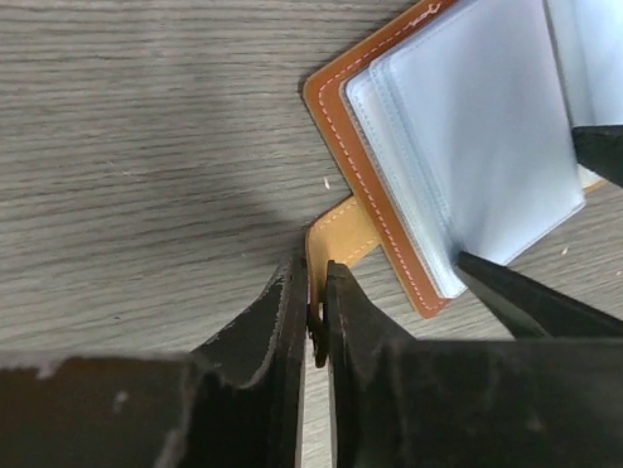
[INFO] camera depth of the spot at (168, 42): 12cm.
[INFO] nearer the camera, the spot at (216, 215) or the spot at (353, 249): The spot at (216, 215).
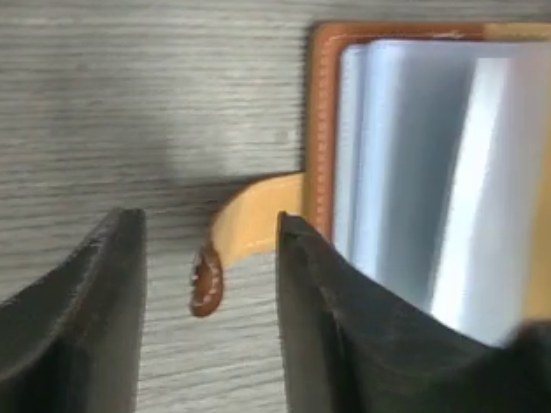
[INFO] camera depth of the spot at (16, 362): 7cm.
[INFO] nearer the camera, the spot at (160, 308) or the spot at (35, 408): The spot at (35, 408).
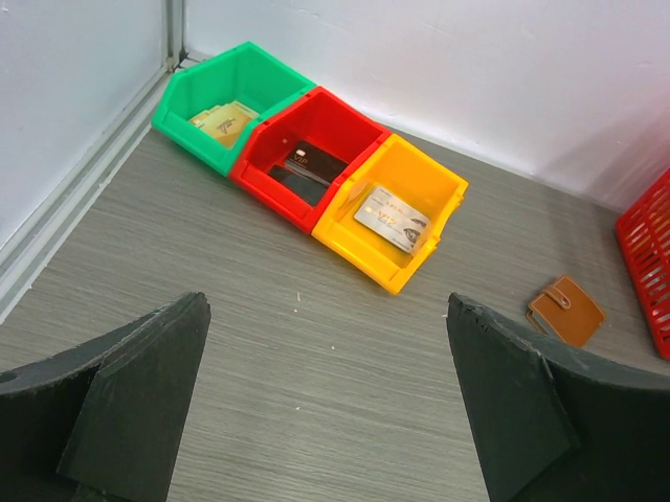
[INFO] camera depth of the spot at (258, 305): 43cm.
[INFO] nearer the camera, the spot at (48, 191) or the spot at (477, 77): The spot at (48, 191).
